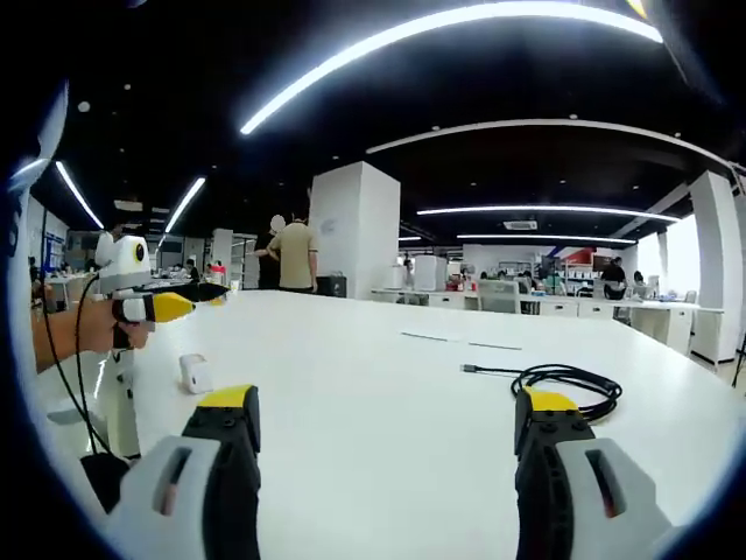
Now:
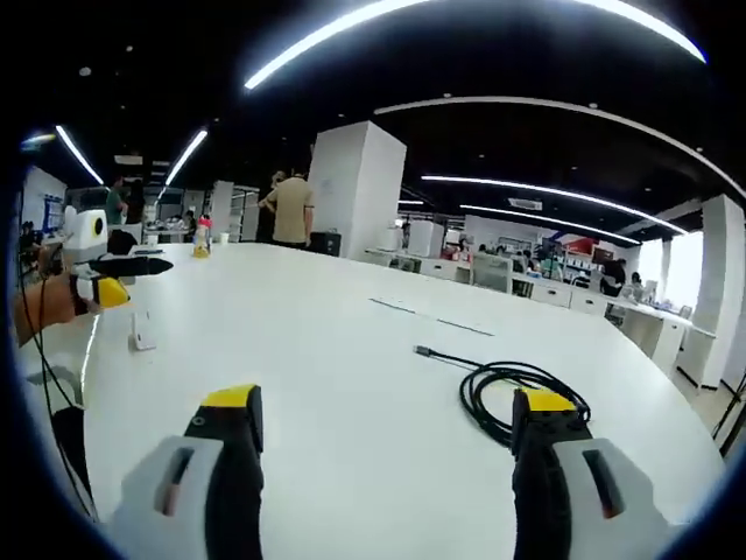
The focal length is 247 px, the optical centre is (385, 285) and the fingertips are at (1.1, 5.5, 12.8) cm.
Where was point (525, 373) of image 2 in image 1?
[562, 372]
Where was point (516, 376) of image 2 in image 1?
[555, 375]
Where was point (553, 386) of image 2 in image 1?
[591, 379]
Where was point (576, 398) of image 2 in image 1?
[614, 386]
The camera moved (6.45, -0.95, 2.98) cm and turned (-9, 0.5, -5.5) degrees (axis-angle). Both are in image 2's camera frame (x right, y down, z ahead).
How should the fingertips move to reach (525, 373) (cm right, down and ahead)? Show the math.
Match in image 1: (562, 372)
Lens distortion: too large to triangulate
Estimated depth ~ 27.5 cm
Right of the camera ~ 18.5 cm
Down from the camera ~ 11.8 cm
From the fingertips = (right, down, depth) - fingertips = (18.5, 11.8, 27.5) - (1.1, 5.5, 12.8) = (17.4, 6.3, 14.7) cm
Is that point where the fingertips would close? no
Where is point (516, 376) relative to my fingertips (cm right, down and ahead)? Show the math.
Match in image 1: (555, 375)
Lens distortion: too large to triangulate
Estimated depth ~ 27.3 cm
Right of the camera ~ 17.0 cm
Down from the camera ~ 11.9 cm
From the fingertips = (right, down, depth) - fingertips = (17.0, 11.9, 27.3) - (1.1, 5.5, 12.8) = (15.9, 6.4, 14.5) cm
Is that point where the fingertips would close? no
